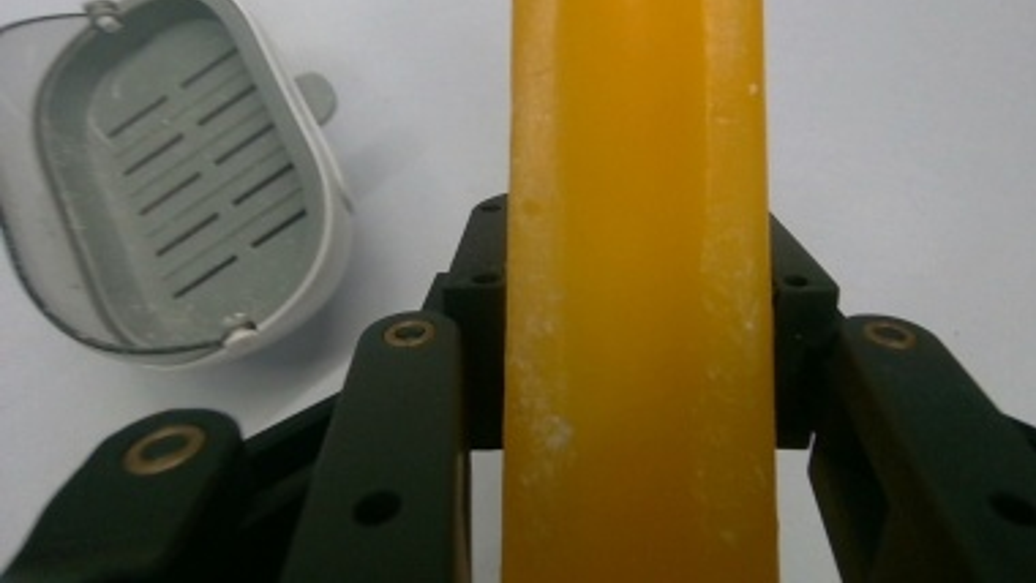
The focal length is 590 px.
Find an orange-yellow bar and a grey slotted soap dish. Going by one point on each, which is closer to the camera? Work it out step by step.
Orange-yellow bar: at (639, 412), depth ~ 7.1 cm
Grey slotted soap dish: at (197, 224), depth ~ 19.3 cm
Depths: 7.1 < 19.3
Closer: orange-yellow bar
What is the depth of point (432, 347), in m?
0.075
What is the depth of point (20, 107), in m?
0.191
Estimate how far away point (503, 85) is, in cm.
24.8
